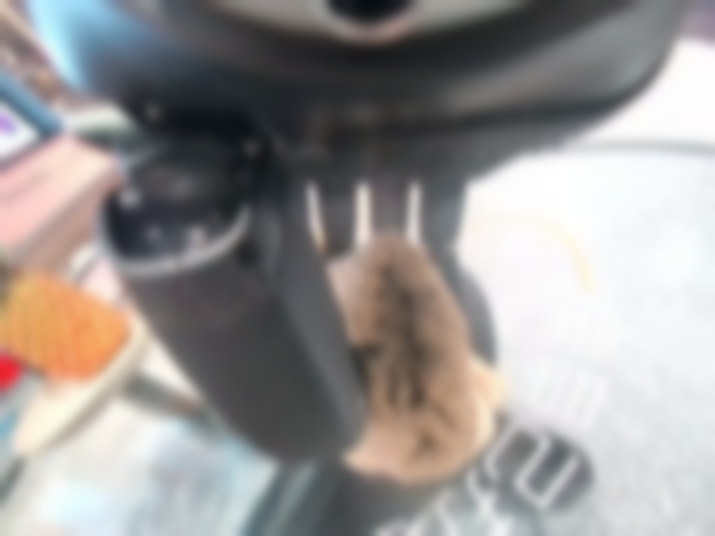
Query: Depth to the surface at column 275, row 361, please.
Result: 61 mm
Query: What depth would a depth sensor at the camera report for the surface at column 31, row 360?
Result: 293 mm
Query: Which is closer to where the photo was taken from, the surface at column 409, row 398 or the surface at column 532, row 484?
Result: the surface at column 409, row 398
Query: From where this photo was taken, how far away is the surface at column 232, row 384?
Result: 62 mm
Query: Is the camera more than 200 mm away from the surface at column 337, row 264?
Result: no
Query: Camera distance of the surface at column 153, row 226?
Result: 53 mm
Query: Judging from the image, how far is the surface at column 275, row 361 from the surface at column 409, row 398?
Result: 42 mm
